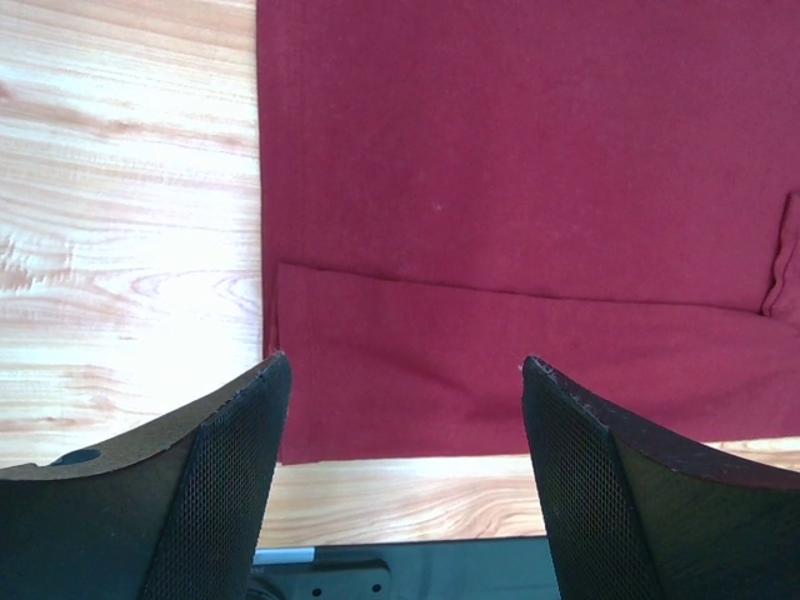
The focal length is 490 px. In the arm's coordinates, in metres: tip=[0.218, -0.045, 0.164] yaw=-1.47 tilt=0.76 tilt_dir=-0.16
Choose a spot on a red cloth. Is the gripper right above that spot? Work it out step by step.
Red cloth: pixel (579, 150)
Where the gripper would land: (346, 303)
Offset right in the image: about 0.156 m
Offset up in the image: about 0.098 m
Image right, in the arm's axes = (cos(yaw), sin(yaw)) = (cos(-1.47), sin(-1.47)) = (0.101, -0.995)
Image up, in the arm's axes = (-sin(yaw), cos(yaw)) = (0.995, 0.101)
Move = offset right * image right + offset up * image up = 0.156 * (0.101, -0.995) + 0.098 * (0.995, 0.101) = (0.113, -0.145) m
Target = tip + move = (0.218, -0.045) + (0.113, -0.145) = (0.331, -0.190) m
Distance to move = sqrt(0.113^2 + (-0.145)^2) = 0.184 m
Lined up (within 0.02 m)? 0.184 >= 0.02, so no
